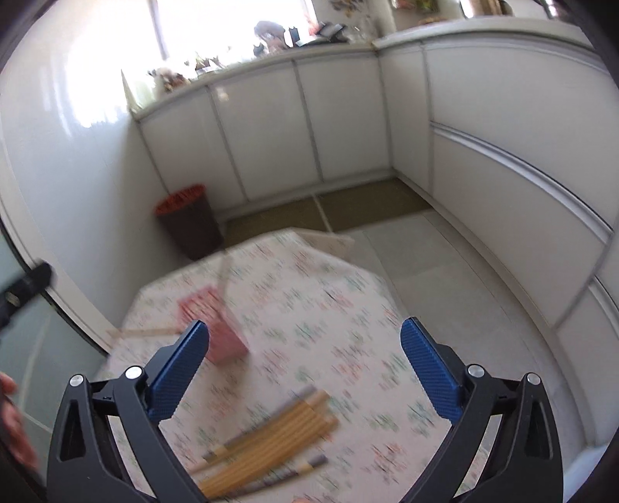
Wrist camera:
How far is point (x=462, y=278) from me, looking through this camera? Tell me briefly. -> Approximately 0.663 meters.
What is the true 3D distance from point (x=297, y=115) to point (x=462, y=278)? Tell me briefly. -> Close to 0.961 meters.
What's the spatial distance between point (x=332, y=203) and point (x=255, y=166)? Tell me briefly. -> I get 0.430 meters.
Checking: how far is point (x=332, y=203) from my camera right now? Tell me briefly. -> Looks like 1.186 meters.
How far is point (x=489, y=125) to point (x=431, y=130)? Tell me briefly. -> 0.318 meters
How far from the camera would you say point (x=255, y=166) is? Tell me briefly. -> Close to 1.100 meters.
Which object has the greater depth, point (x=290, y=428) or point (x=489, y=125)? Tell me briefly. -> Looks like point (x=489, y=125).
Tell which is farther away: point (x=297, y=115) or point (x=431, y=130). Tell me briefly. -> Point (x=297, y=115) is deeper.
